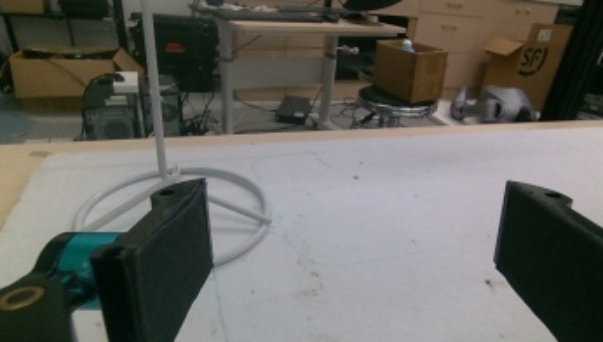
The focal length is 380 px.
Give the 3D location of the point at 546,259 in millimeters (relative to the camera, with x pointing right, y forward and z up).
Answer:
(55, 82, -20)

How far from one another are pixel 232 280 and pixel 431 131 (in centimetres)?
36.0

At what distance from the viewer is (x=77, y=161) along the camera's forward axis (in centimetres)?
36.3

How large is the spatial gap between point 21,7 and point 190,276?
318.8cm

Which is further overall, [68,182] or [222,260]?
[68,182]

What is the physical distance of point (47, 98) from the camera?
229.4 cm

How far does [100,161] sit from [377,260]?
0.274 meters

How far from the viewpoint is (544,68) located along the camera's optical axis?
9.050 feet

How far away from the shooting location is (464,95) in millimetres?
2738

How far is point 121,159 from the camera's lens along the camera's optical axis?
36.9cm

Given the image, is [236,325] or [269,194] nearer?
[236,325]

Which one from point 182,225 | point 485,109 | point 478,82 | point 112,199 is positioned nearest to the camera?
point 182,225

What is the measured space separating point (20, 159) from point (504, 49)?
10.306 ft

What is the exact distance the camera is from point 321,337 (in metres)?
0.198

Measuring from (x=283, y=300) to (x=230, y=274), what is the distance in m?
0.040

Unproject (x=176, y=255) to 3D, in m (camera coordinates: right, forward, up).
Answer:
(-0.025, 0.078, -0.017)

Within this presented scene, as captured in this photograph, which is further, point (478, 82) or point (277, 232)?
point (478, 82)

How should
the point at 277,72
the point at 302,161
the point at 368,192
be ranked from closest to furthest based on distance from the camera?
1. the point at 368,192
2. the point at 302,161
3. the point at 277,72

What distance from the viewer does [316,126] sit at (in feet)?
7.592

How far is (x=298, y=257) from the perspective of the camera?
0.843 feet

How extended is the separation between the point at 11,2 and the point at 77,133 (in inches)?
45.93

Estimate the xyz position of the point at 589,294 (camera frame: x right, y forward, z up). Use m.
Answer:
(0.055, 0.069, -0.023)

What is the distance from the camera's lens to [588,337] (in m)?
0.069
